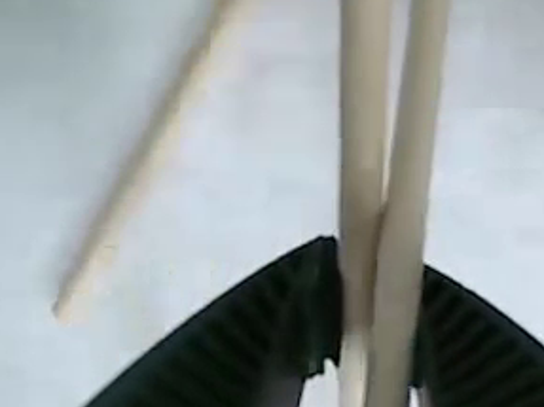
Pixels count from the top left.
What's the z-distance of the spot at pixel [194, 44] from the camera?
It's 17 centimetres away.

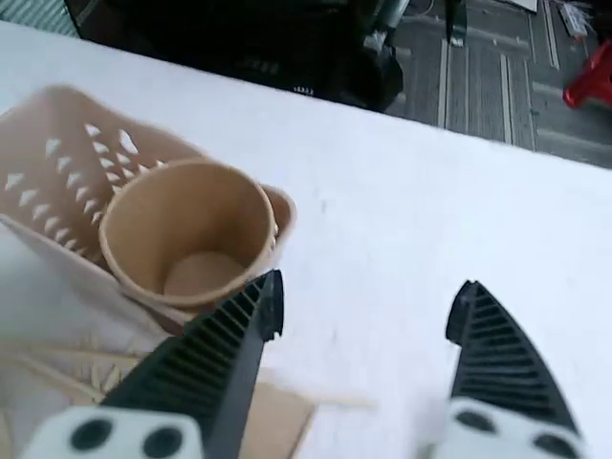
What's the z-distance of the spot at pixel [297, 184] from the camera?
It's 41 centimetres away.

